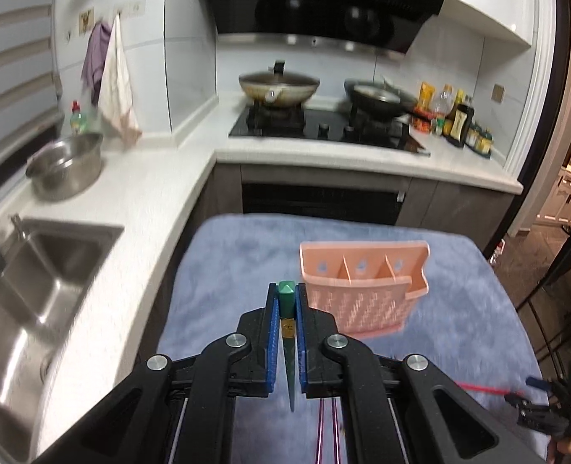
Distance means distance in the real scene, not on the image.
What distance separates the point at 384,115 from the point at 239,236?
2.496ft

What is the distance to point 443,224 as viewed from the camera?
3.173 feet

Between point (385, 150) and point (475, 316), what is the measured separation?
2.122ft

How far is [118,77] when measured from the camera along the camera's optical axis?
1.739 feet

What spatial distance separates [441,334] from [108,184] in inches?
33.27

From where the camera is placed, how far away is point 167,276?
0.489m

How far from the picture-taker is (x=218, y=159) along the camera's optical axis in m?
0.771

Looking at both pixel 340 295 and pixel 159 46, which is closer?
pixel 340 295

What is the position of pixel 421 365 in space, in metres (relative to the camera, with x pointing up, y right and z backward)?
(-0.041, 0.041, -0.062)

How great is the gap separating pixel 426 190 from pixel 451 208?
17.4 cm

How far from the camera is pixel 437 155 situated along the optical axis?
2.909 ft

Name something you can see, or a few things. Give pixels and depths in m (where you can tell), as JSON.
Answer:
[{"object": "pot", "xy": [66, 165]}, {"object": "steel sink", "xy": [26, 299]}, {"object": "green chopstick", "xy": [286, 308], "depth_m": 0.112}, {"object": "pink utensil holder", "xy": [360, 287], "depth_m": 0.285}, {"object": "blue cloth", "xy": [454, 308], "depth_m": 0.404}]

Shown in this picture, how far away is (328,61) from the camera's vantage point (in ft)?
3.417

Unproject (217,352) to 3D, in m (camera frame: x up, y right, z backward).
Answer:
(-0.038, -0.022, -0.074)

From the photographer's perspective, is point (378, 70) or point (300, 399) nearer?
point (300, 399)

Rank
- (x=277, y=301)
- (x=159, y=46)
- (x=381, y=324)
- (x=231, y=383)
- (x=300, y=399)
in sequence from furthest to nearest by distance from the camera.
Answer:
1. (x=159, y=46)
2. (x=381, y=324)
3. (x=300, y=399)
4. (x=277, y=301)
5. (x=231, y=383)

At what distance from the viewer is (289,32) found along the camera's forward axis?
887 millimetres

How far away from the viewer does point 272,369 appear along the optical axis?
0.074m
